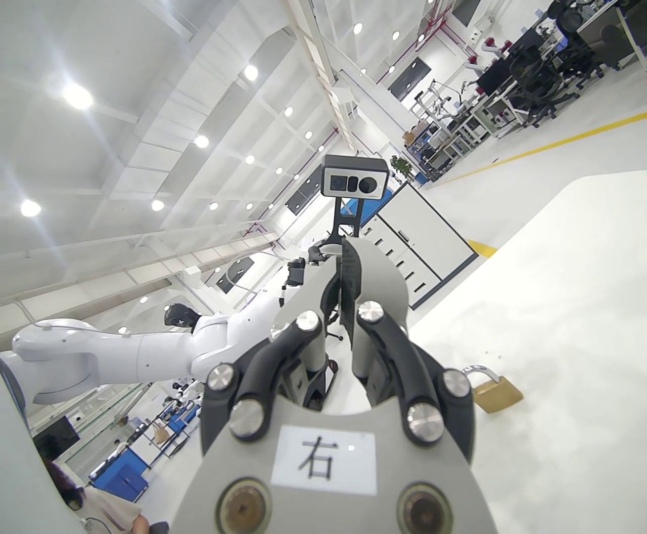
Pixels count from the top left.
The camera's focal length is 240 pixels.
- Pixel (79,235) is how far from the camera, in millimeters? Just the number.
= 3749
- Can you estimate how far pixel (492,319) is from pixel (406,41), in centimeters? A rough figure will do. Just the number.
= 821
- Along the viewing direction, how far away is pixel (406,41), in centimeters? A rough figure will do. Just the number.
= 604
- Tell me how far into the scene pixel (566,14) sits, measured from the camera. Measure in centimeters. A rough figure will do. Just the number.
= 238
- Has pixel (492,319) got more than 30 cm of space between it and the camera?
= Yep
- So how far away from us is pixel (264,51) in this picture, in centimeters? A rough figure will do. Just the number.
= 396
